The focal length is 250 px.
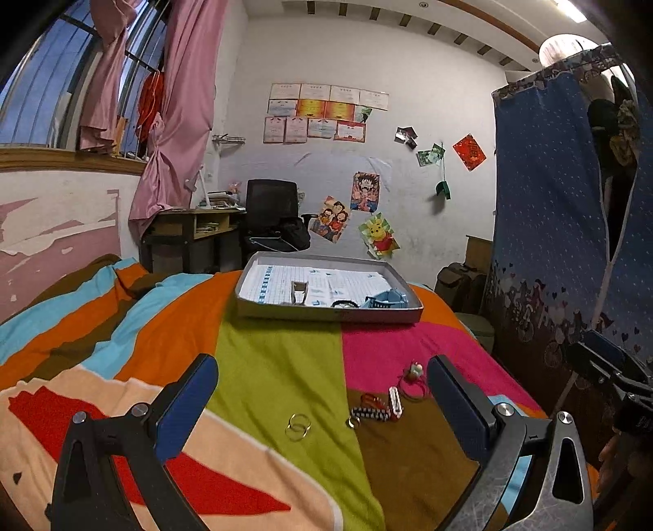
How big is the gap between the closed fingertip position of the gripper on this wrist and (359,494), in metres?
0.207

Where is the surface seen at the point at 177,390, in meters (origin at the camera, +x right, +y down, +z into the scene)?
(-0.053, 0.038, 0.075)

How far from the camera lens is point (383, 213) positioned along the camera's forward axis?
222.8cm

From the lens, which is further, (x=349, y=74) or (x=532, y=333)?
(x=349, y=74)

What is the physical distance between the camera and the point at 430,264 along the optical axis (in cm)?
235.5

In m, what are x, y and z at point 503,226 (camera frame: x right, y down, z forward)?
(0.916, -0.294, 1.001)

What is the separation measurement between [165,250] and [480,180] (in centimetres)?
284.9

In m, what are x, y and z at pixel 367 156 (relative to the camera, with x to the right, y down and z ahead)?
(0.417, -1.185, 2.080)

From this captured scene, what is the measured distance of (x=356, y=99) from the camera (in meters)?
1.908

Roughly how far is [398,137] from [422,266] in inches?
51.31

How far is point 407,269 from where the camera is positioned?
2372 mm

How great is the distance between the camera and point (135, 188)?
3.297ft

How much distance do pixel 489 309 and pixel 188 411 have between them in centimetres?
140.0

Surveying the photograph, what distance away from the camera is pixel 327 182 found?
215.6 cm

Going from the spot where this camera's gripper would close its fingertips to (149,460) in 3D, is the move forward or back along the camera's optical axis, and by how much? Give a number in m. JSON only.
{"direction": "back", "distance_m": 0.088}

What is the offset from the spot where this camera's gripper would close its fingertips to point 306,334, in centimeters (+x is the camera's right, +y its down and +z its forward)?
(-2.6, 5.0, 29.0)

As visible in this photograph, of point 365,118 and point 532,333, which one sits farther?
point 365,118

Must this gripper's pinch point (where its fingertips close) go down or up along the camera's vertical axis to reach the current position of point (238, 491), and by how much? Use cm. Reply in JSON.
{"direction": "down", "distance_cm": 17.7}

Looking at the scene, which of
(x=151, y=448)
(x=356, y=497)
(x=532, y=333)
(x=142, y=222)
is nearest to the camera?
(x=151, y=448)

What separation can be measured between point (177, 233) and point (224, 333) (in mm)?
977

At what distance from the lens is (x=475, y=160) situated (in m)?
2.039

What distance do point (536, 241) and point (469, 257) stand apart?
0.812 metres

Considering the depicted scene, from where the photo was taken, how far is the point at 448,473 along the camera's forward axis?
0.211 meters

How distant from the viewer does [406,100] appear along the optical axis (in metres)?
1.891

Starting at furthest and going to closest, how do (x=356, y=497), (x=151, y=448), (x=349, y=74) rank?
(x=349, y=74)
(x=356, y=497)
(x=151, y=448)

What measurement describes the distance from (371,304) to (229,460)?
1.187 feet

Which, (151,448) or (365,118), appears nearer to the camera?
(151,448)
